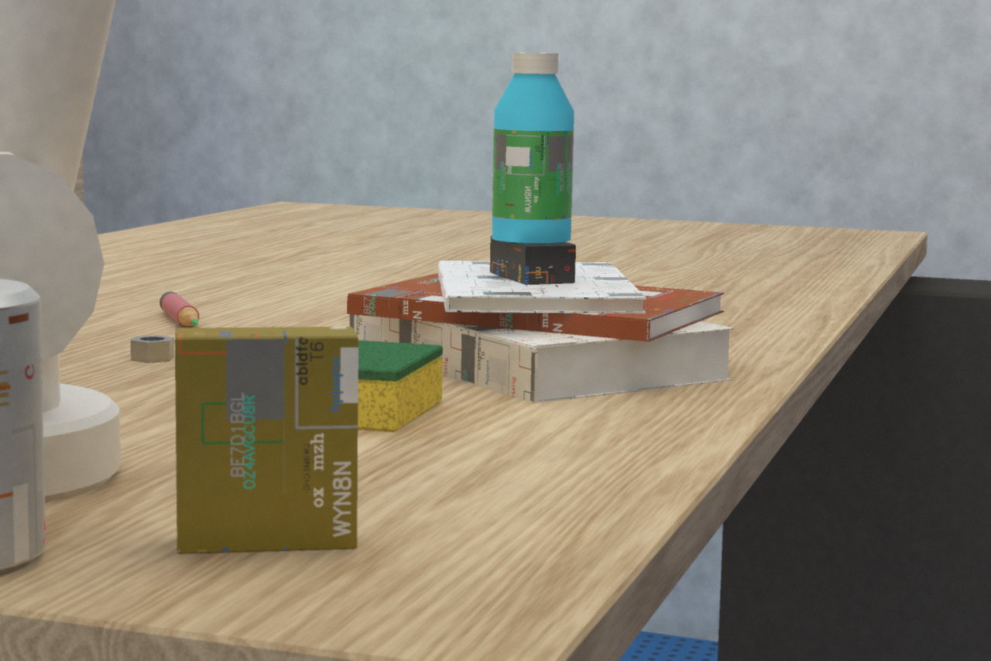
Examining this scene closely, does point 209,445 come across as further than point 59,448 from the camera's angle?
No

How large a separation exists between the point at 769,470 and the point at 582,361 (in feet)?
3.268

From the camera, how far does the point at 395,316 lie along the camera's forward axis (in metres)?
1.139

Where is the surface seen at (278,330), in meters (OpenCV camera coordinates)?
(-0.090, 0.000, 0.732)

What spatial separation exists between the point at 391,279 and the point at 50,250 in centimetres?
80.9

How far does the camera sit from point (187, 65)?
3626mm

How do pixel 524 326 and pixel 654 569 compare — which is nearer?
pixel 654 569

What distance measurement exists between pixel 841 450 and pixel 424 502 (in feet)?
4.091

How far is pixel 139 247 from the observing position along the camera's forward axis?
5.917 ft

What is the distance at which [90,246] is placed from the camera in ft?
2.618

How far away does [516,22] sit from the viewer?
3.357 meters

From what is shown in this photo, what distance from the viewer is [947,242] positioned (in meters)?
3.123

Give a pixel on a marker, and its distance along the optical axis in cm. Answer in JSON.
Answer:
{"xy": [180, 309], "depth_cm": 129.5}

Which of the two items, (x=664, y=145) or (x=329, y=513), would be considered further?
(x=664, y=145)

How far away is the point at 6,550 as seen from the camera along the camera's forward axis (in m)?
0.687

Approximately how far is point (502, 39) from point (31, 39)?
262.5 centimetres

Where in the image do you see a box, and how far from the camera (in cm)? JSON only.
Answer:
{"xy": [266, 439], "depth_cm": 72.3}

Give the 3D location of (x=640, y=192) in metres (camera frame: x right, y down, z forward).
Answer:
(0.271, -0.258, 3.314)

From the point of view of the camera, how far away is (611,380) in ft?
3.539
